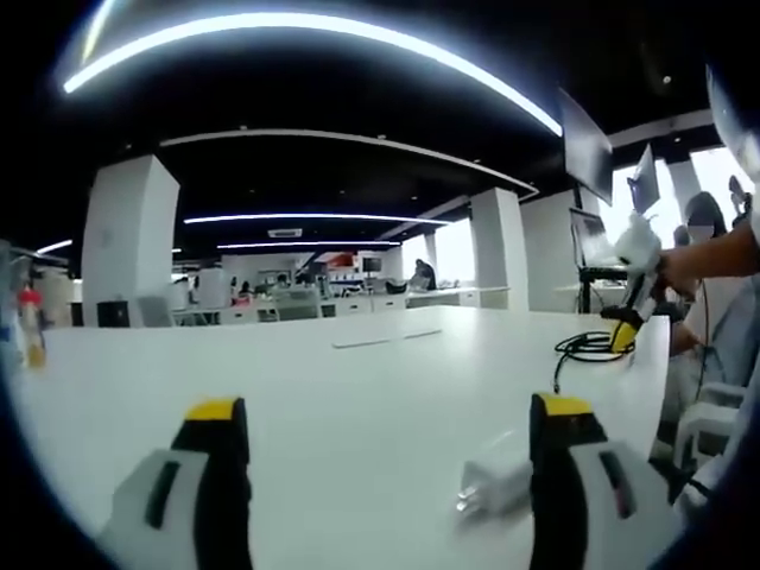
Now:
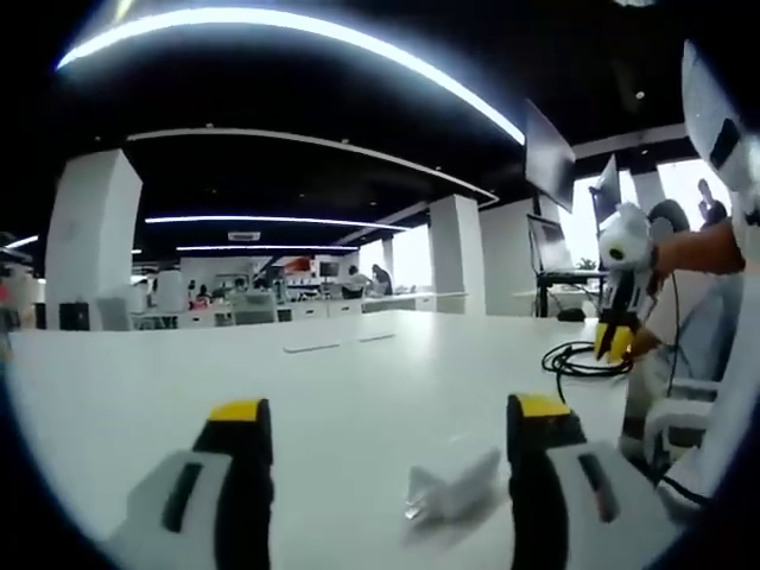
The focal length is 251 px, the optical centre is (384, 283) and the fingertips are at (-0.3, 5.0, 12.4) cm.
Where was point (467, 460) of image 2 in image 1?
[514, 455]
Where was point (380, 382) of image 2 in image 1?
[426, 379]
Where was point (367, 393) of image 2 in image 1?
[413, 389]
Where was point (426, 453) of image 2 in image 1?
[474, 448]
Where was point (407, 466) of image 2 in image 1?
[459, 461]
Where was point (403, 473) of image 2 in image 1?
[451, 468]
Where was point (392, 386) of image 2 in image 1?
[438, 382]
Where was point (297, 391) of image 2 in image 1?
[335, 387]
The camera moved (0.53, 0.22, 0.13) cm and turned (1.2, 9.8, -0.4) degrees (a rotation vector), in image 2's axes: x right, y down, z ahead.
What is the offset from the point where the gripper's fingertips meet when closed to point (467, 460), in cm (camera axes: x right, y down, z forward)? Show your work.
In image 1: (514, 455)
Lens distortion: too large to triangulate
Estimated depth ≈ 11.3 cm
Right of the camera ≈ 4.8 cm
Down from the camera ≈ 10.3 cm
From the fingertips = (right, down, depth) − fingertips = (4.8, 10.3, 11.3) − (-0.3, 5.0, 12.4) = (5.1, 5.3, -1.1) cm
Is that point where the fingertips would close? no
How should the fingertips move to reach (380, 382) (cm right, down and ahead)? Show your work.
In image 1: (426, 379)
Lens distortion: small
Without the rotation = (426, 379) rotated by (-1.2, -9.8, 0.4) degrees = (382, 384)
Parallax in x = 382 − 380 = 2 px, too small to triangulate
Estimated depth ≈ 34.0 cm
Right of the camera ≈ -0.6 cm
Down from the camera ≈ 14.2 cm
From the fingertips = (right, down, depth) − fingertips = (-0.6, 14.2, 34.0) − (-0.3, 5.0, 12.4) = (-0.3, 9.2, 21.6) cm
Is that point where the fingertips would close? no
